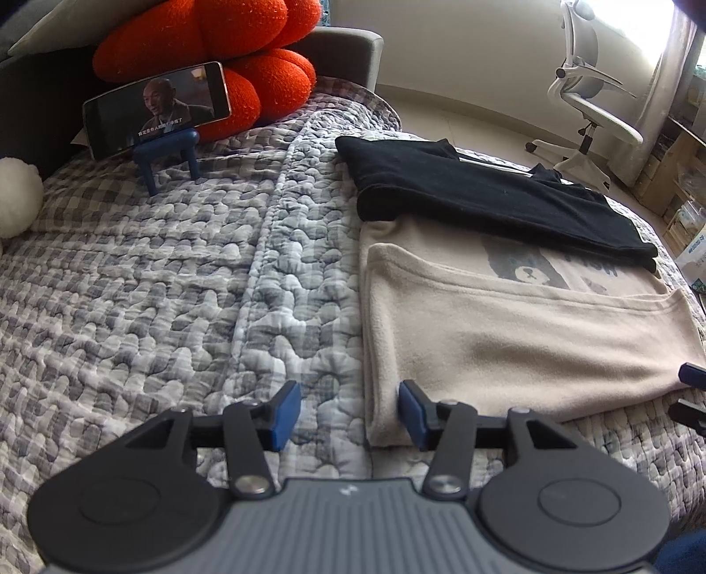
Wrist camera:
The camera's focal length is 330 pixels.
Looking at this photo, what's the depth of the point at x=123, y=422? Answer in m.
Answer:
0.162 m
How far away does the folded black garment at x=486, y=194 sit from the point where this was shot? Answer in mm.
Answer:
294 mm
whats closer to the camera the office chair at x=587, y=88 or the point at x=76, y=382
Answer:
The point at x=76, y=382
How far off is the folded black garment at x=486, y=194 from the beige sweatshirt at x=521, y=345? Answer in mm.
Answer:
175 mm
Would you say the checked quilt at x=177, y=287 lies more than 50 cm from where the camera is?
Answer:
No
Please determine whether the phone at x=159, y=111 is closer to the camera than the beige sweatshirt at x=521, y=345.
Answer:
No
